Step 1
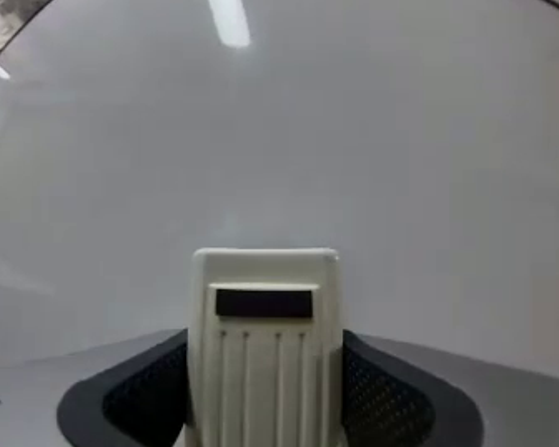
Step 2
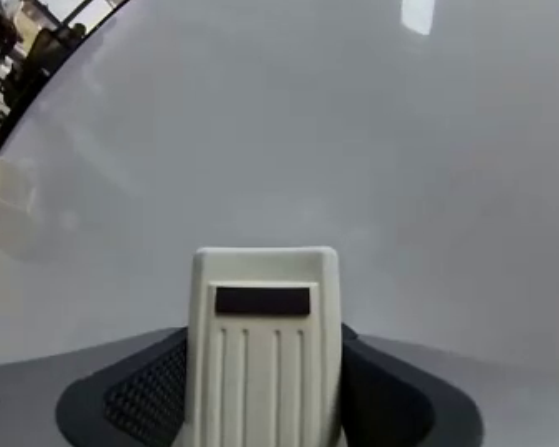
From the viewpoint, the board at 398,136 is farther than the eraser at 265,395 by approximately 3.9 centimeters.
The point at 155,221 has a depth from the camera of 13.7 centimeters.
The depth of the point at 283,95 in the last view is 13.7 centimeters.
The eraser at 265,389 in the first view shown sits 7.6 centimeters from the camera.
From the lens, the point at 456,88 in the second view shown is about 11.2 centimeters away.
